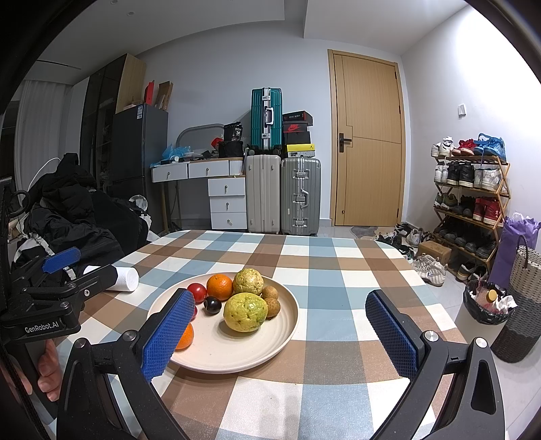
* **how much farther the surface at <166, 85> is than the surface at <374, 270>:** 1.446 m
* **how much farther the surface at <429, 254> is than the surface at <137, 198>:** 0.230 m
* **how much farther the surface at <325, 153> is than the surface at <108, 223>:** 1.553 m
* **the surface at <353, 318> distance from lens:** 0.271 m
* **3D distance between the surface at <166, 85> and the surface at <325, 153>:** 2.234 m
